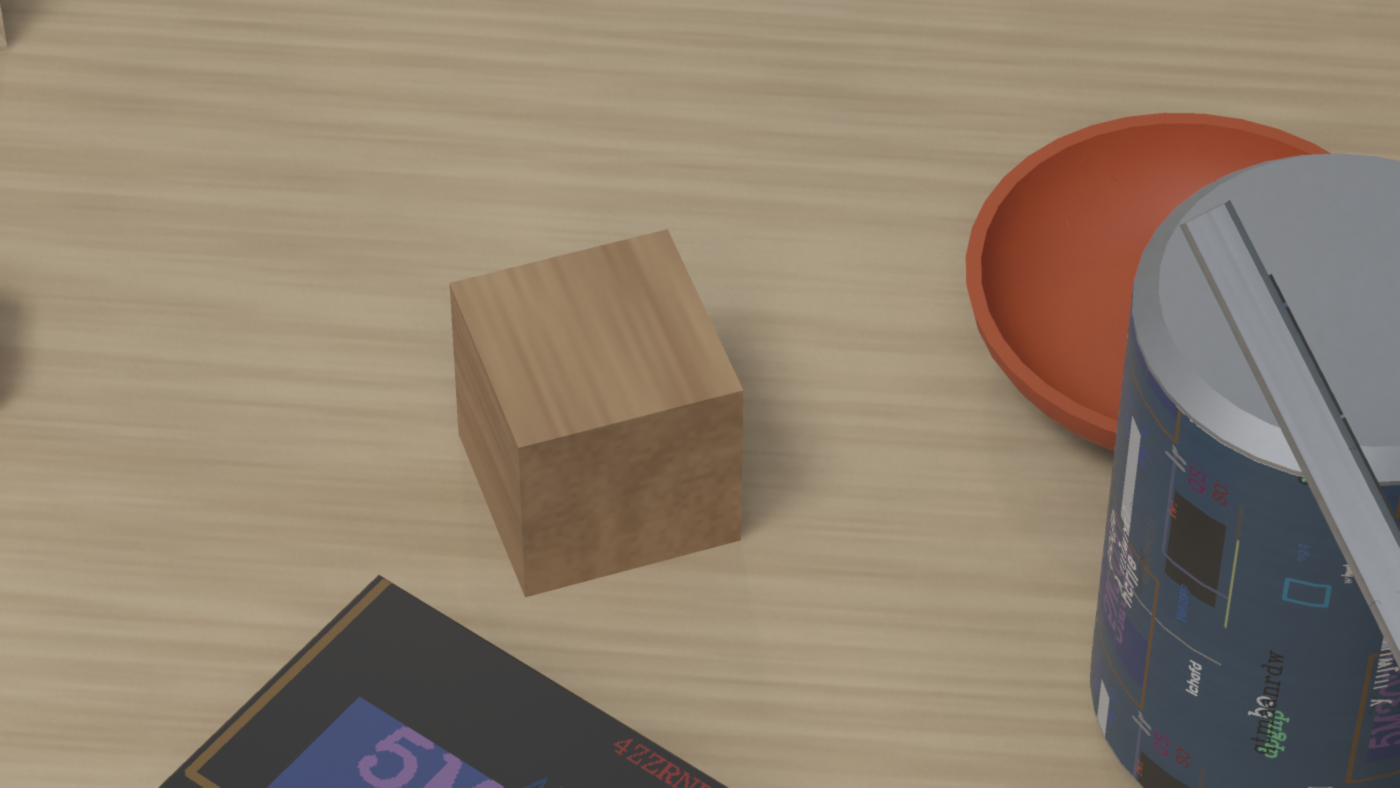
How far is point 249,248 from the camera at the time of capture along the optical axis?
0.88m

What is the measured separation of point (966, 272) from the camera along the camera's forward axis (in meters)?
0.84

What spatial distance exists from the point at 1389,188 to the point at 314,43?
0.27 meters

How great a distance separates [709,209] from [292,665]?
0.527ft

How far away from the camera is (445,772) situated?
757 mm

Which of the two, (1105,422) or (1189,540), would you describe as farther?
(1105,422)

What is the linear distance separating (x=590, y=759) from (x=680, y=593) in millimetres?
68

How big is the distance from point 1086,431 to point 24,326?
0.21 meters

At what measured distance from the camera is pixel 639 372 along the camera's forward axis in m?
0.80

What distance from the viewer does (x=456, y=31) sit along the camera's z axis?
3.021 feet

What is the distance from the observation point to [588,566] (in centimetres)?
81.9

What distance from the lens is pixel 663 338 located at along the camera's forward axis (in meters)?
0.81

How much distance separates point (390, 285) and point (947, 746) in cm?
15.7

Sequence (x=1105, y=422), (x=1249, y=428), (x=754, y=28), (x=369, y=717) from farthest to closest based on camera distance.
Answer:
(x=754, y=28) > (x=1105, y=422) > (x=369, y=717) > (x=1249, y=428)

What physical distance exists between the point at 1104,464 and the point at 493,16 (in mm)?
174

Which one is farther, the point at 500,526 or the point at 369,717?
the point at 500,526

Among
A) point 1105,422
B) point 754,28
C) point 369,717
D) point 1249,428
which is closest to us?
point 1249,428

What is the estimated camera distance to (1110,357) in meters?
0.85

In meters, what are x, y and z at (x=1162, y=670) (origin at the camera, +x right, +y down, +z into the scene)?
(0.080, 0.048, 0.758)

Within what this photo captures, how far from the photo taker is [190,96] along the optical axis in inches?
35.74

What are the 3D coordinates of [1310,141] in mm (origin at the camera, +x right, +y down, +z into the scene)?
(126, -52, 900)

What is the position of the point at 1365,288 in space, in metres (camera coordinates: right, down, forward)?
(0.110, -0.017, 0.722)

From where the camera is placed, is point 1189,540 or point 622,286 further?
point 622,286
